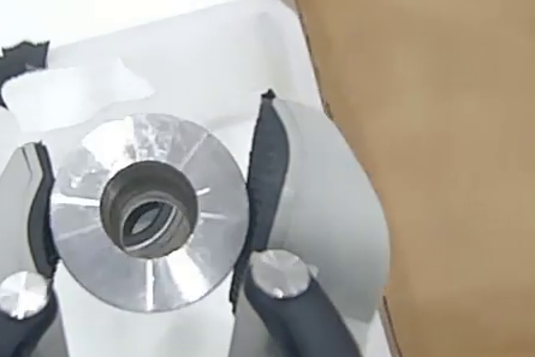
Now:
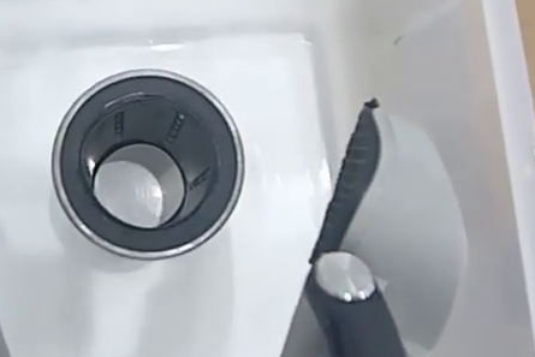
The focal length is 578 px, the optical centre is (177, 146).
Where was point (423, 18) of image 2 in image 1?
[293, 88]
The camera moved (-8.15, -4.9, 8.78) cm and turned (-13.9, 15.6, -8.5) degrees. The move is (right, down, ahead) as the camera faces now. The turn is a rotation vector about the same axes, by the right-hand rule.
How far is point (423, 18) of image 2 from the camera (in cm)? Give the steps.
In image 1: (293, 88)
Lens distortion: small
Without the rotation = (293, 88) rotated by (13.9, -15.6, 8.5) degrees = (154, -51)
Shift in x = 154 - 423 = -269 px
Pixels from centre = 154 - 177 = -23 px
Depth = (focal length × move right - pixels from centre × move ahead) / shift = (578 × (-8.15) - (-23) × 8.78) / (-269) = (-4710.7 - (-201.94)) / (-269) = -4508.76 / (-269) = 16.8 cm
